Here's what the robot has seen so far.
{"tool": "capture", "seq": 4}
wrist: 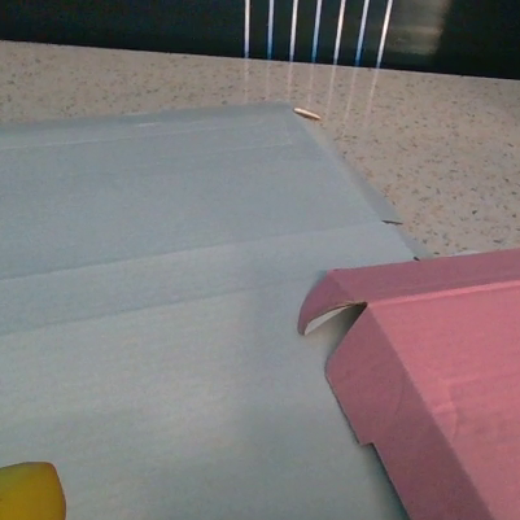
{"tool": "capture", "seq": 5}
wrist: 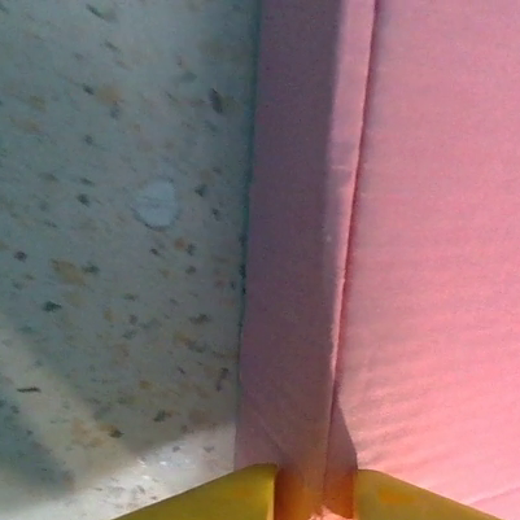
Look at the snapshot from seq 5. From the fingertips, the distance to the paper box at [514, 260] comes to 6.2 centimetres.
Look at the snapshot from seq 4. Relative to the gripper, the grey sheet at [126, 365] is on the left.
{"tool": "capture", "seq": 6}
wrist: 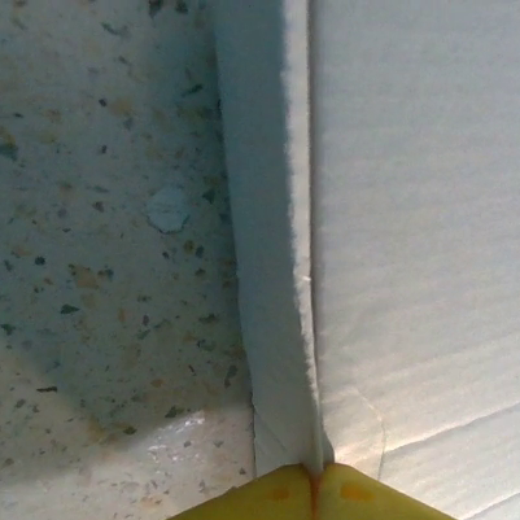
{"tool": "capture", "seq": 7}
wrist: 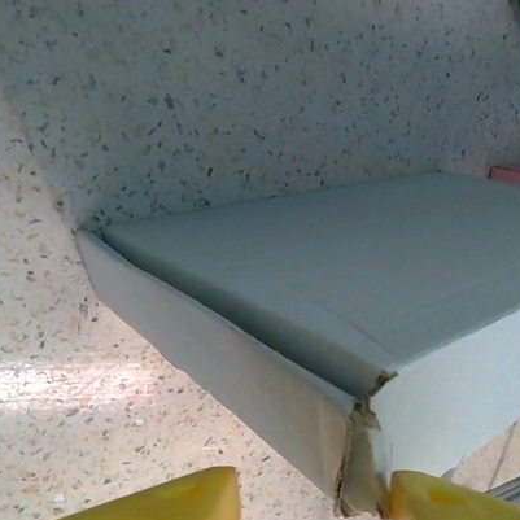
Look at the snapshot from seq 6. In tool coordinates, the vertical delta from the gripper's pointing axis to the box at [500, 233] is 3.4 centimetres up.
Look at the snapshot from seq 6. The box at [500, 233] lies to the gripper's right.
